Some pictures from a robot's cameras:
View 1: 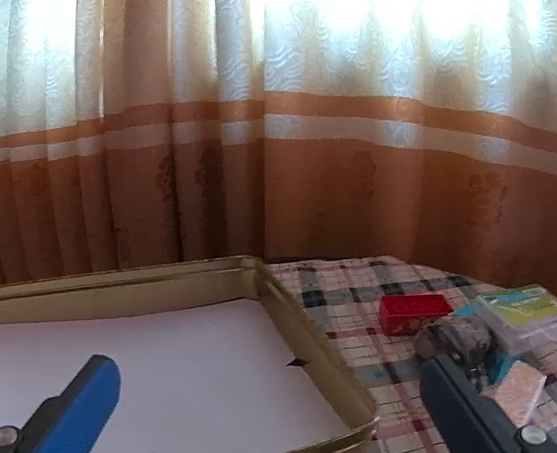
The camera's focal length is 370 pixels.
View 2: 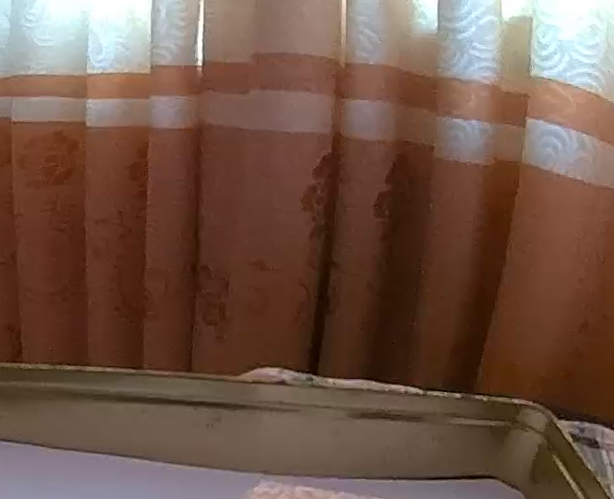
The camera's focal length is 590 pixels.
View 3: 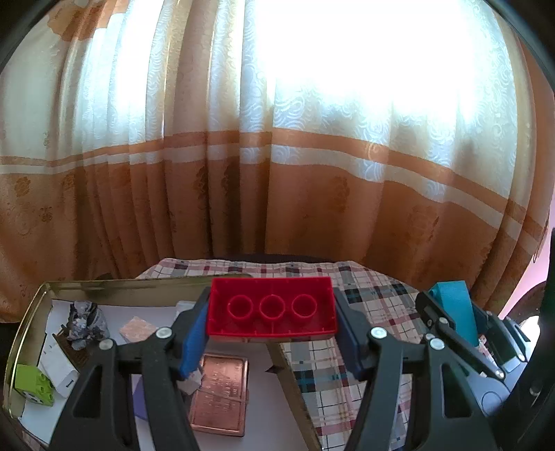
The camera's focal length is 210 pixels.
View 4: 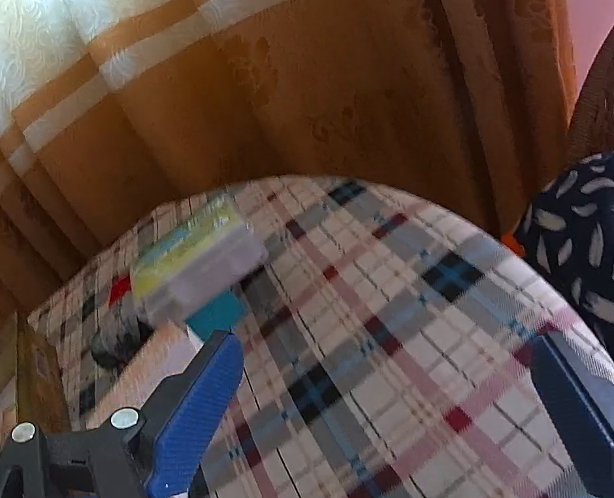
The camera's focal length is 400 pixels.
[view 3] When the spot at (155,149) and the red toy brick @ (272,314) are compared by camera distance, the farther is the spot at (155,149).
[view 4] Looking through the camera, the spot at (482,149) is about 41.2 centimetres away.
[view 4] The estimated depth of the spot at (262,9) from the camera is 35.1 centimetres.
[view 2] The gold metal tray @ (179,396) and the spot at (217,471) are 3.7 centimetres apart.
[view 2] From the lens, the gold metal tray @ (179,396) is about 21.0 centimetres away.
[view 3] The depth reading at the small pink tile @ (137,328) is 14.2 centimetres.
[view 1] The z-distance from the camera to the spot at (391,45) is 41.0 centimetres.
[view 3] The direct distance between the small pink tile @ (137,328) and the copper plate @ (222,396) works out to 9.0 centimetres.
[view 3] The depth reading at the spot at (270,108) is 36.5 centimetres.
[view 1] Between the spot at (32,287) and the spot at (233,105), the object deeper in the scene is the spot at (233,105).
